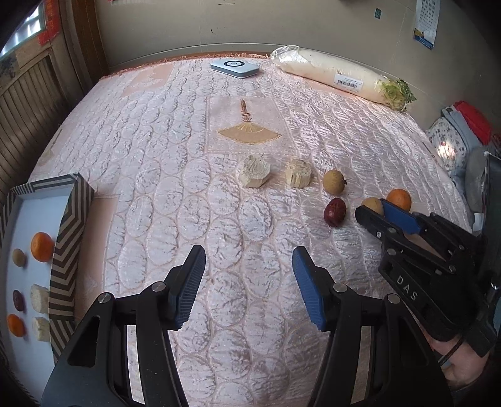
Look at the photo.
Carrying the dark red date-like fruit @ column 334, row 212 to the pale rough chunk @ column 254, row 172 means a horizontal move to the left in the frame.
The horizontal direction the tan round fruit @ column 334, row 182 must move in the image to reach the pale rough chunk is left.
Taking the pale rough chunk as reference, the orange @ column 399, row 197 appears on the right side in the photo.
